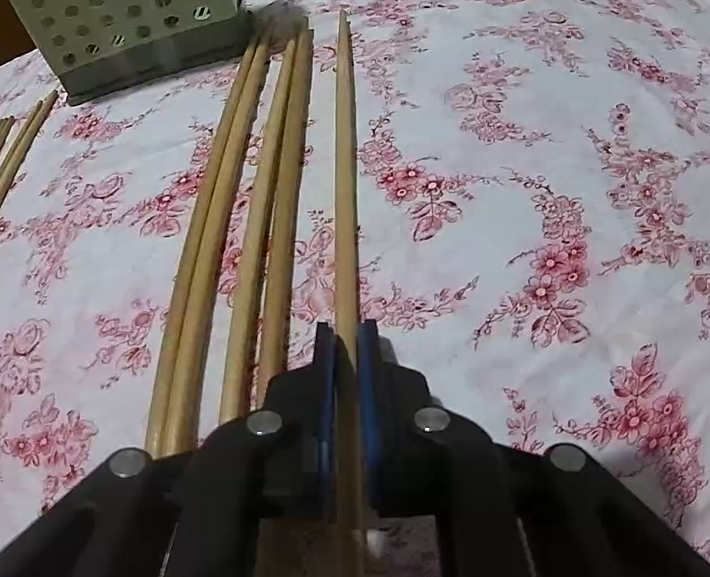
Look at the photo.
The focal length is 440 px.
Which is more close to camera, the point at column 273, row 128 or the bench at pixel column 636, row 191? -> the bench at pixel column 636, row 191
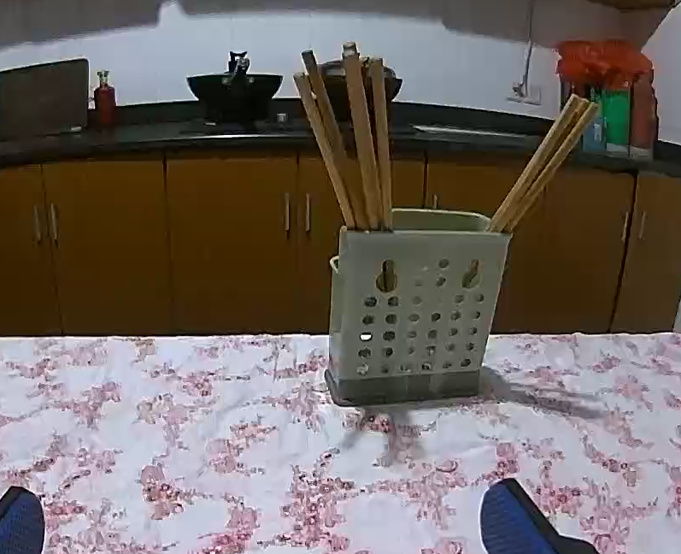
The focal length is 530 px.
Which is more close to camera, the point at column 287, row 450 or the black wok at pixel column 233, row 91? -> the point at column 287, row 450
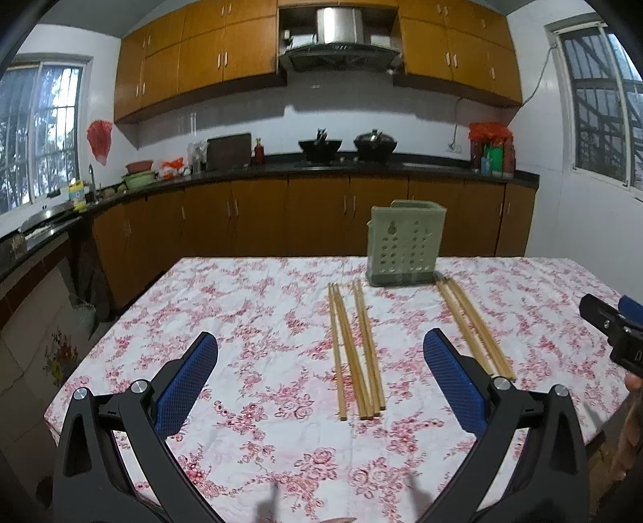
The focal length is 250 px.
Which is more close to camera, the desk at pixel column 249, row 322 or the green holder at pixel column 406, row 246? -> the desk
